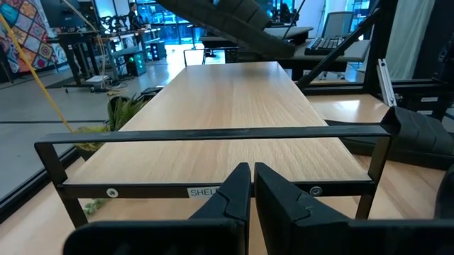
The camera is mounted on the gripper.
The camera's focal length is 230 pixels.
<question>To reach the white label at 206,191, how far do I go left or right, up or down, forward or back? Reply in plain English.</question>
<answer>In gripper coordinates, the offset from the fingertips to the white label at 206,191 is 0.024 m to the left, 0.027 m down and 0.021 m forward.</answer>
<question>Is the ribbed strap at 423,135 still farther away than 0.13 m along the line the tool tip is pointing? Reply YES or NO.</question>
<answer>YES</answer>
<question>Where does the ribbed strap at 423,135 sit laterally compared with the fingertips? Reply in plain English.</question>
<answer>The horizontal offset in the image from the tool tip to the ribbed strap at 423,135 is 0.301 m to the right.</answer>
